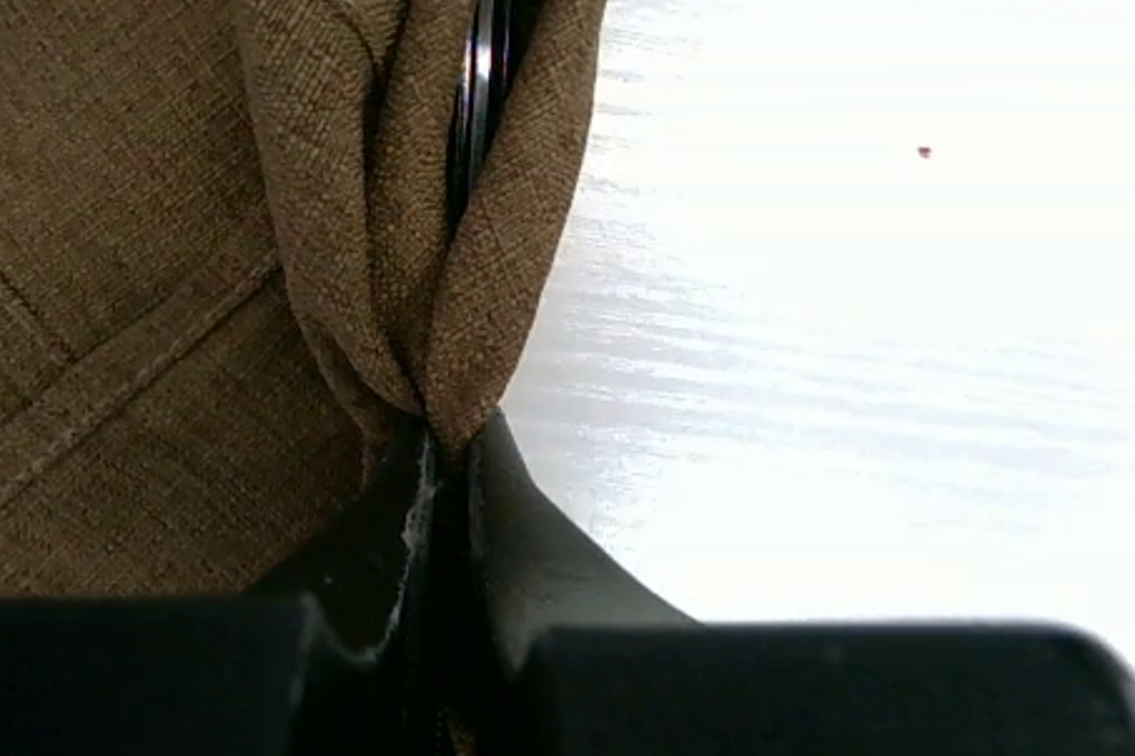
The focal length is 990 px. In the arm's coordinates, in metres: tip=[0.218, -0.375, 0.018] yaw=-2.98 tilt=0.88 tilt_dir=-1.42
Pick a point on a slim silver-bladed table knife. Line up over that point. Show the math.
Slim silver-bladed table knife: pixel (482, 78)
Going straight down, the gripper lands at: (449, 423)
Error right in the picture ≈ 0.005 m
Error up in the picture ≈ 0.052 m
Picture right, in the arm's axes = (cos(yaw), sin(yaw)) = (cos(-2.98), sin(-2.98)) = (-0.987, -0.161)
Picture up, in the arm's axes = (-sin(yaw), cos(yaw)) = (0.161, -0.987)
Move = error right · picture right + error up · picture up = 0.005 · (-0.987, -0.161) + 0.052 · (0.161, -0.987) = (0.003, -0.052) m
Target = tip + move = (0.218, -0.375) + (0.003, -0.052) = (0.221, -0.427) m
Distance to move = √(0.003² + (-0.052)²) = 0.052 m
Lined up already (within 0.02 m)? 0.052 ≥ 0.02, so no
